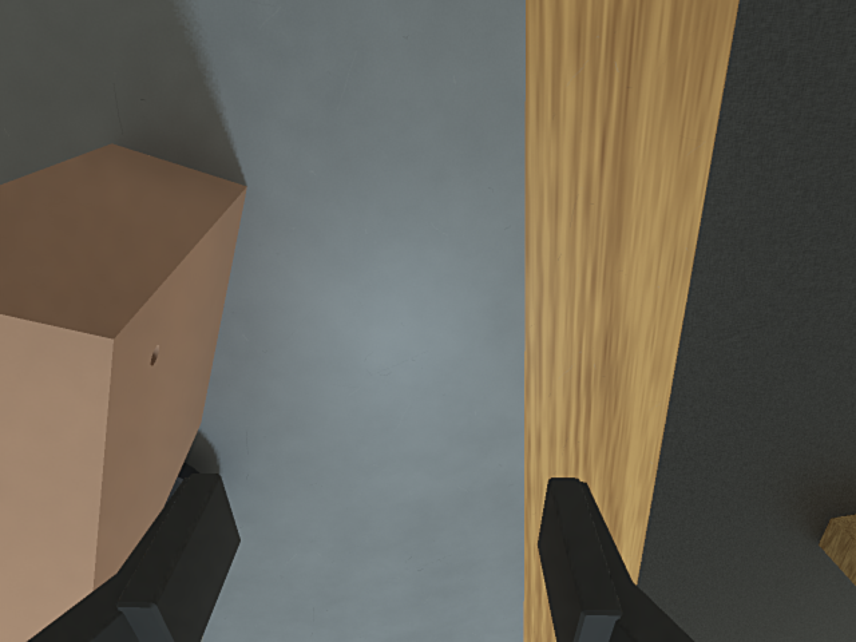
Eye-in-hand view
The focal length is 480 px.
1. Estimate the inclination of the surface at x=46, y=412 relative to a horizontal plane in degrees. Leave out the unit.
0
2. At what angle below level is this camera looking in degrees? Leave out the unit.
60
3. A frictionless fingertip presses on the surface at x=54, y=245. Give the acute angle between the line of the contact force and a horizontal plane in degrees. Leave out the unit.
0
